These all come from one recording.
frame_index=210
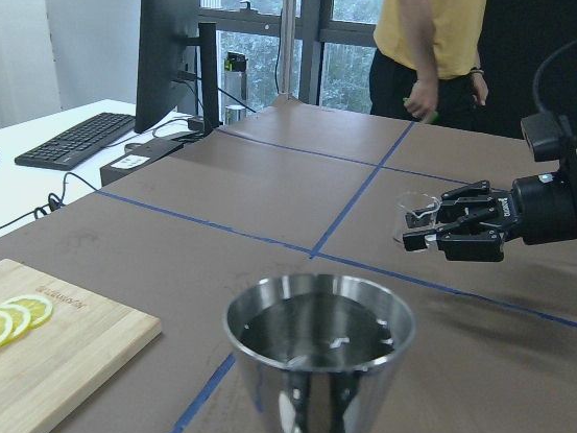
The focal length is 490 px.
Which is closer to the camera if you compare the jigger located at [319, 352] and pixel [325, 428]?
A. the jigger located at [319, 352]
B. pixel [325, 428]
B.
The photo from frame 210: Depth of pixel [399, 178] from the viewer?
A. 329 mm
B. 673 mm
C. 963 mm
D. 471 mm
C.
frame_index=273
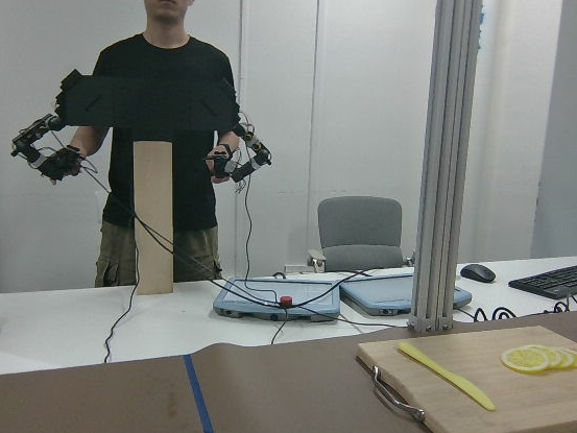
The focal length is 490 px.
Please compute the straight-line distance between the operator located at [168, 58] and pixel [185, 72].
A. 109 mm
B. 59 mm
B.
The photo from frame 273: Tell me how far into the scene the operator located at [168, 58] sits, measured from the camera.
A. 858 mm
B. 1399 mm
B.
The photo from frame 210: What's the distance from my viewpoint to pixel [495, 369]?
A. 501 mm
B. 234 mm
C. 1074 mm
A.
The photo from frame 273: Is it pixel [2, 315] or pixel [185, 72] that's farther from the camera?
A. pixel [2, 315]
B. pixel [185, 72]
B.
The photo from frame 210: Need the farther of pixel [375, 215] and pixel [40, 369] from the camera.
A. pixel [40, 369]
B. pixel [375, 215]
B.
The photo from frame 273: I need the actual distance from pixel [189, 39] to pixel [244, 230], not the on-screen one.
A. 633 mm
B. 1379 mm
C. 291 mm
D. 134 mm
B.
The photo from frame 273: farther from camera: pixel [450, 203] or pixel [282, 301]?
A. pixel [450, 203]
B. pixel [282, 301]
B.
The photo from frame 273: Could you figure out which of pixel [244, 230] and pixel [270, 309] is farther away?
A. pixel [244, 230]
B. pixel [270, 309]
A.
